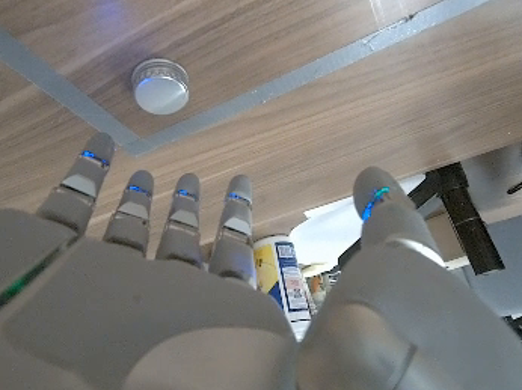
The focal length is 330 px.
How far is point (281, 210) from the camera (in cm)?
47.0
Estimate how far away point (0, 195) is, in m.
0.329
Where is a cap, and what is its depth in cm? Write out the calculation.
Pixel: (160, 88)
Endpoints: (132, 86), (187, 86)
Size in the image = 187 − 132 = 55 px
True size ≈ 3.7 cm
Depth = focal length × true size ÷ size in the image = 330 × 3.7 ÷ 55 = 22.2 cm
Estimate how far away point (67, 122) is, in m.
0.258
